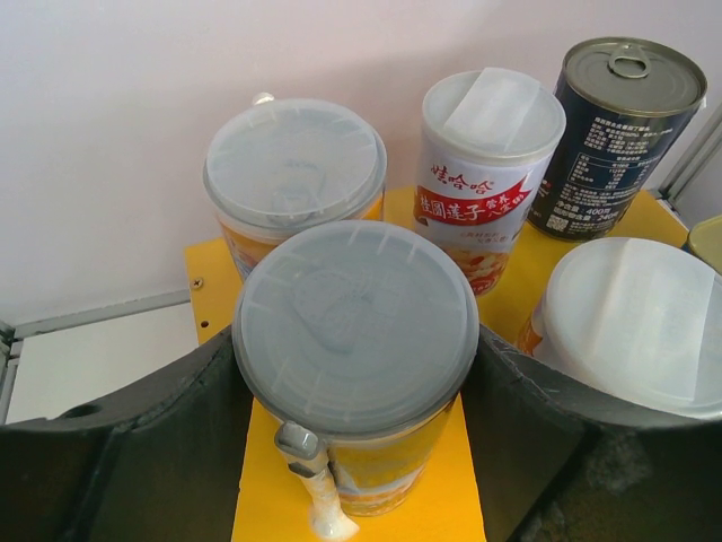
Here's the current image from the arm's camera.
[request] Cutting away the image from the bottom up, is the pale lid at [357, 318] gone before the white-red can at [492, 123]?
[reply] yes
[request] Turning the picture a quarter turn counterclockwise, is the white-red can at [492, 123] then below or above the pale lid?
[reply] above
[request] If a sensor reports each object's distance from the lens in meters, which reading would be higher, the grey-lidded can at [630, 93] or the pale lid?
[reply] the grey-lidded can
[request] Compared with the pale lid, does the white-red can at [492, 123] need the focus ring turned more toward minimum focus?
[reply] no
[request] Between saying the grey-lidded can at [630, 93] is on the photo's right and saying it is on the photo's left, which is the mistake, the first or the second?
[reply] the second
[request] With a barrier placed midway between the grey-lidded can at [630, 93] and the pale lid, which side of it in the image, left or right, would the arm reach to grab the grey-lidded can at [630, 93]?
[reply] right
